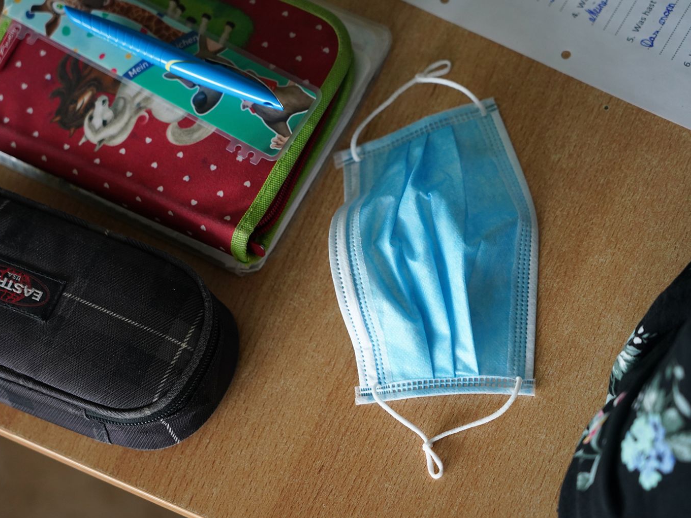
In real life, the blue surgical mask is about 23.0 centimeters long.
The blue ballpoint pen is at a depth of 49.5 centimeters.
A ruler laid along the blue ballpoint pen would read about 13.3 centimeters.
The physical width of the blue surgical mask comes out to 11.3 centimeters.
